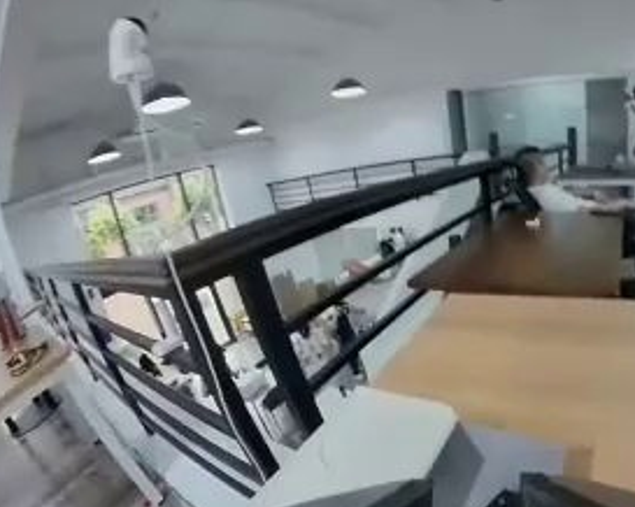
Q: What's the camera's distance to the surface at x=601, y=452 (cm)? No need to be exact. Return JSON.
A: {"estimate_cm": 26}
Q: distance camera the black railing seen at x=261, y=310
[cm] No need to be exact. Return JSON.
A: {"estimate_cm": 79}
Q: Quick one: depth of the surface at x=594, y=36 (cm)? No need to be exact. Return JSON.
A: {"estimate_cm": 374}
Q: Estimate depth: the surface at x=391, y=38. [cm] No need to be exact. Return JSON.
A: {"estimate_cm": 561}
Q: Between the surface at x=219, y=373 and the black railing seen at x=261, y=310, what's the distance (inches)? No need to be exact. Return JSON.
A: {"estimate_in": 6}
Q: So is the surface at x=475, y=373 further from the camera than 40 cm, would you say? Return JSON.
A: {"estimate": true}
